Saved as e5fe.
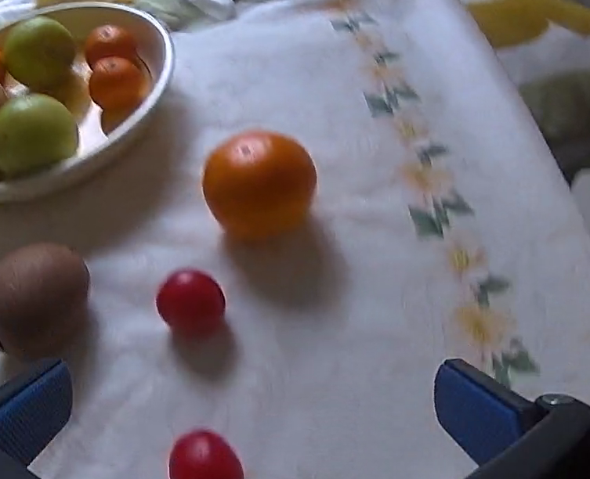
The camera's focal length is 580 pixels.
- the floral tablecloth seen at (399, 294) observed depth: 11.2 in
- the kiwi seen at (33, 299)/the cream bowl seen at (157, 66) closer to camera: the kiwi
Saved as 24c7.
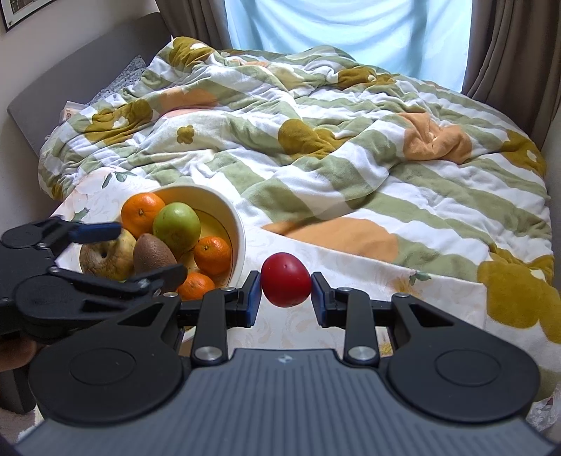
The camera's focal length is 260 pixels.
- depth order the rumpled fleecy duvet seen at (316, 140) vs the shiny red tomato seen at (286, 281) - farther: the rumpled fleecy duvet
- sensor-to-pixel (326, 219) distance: 19.3 in
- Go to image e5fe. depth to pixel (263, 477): 9.1 in
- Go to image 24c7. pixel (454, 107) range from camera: 28.1 in
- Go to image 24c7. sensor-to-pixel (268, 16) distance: 45.0 in
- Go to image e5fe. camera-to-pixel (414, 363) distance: 10.3 in
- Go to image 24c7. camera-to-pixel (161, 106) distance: 33.1 in
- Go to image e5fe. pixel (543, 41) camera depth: 21.8 in
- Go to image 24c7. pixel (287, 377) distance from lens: 1.8 in
